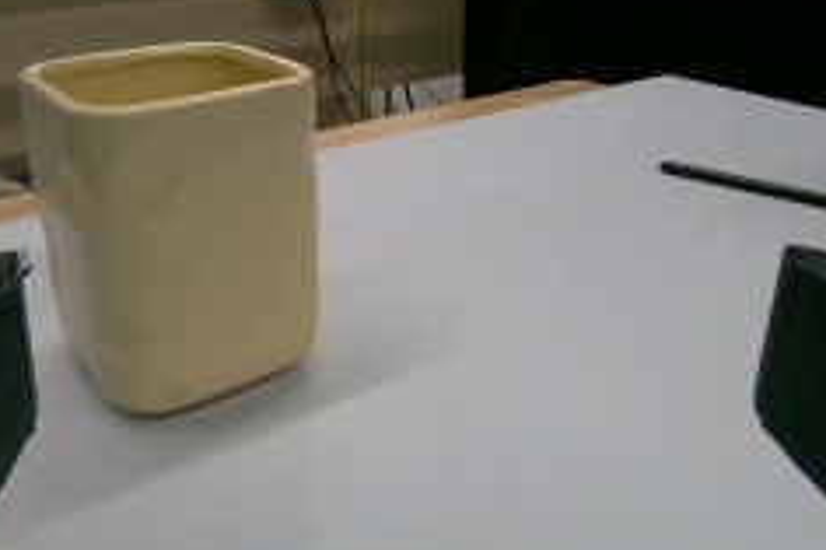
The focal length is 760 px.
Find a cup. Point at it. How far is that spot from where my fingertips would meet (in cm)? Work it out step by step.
Where the fingertips would meet: pixel (377, 281), depth: about 11.4 cm
Cup: pixel (169, 124), depth: about 21.6 cm
Forward = object depth - fingertip depth = 21.6 - 11.4 = 10.2 cm
Right of the fingertips: about -5.0 cm
Down from the fingertips: about -3.8 cm
Distance = sqrt(forward^2 + right^2 + down^2) = sqrt(10.2^2 + (-5.0)^2 + (-3.8)^2) = 12.0 cm
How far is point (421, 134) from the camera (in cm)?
54.5
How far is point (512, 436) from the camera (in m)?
0.248
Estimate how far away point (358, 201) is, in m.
0.437
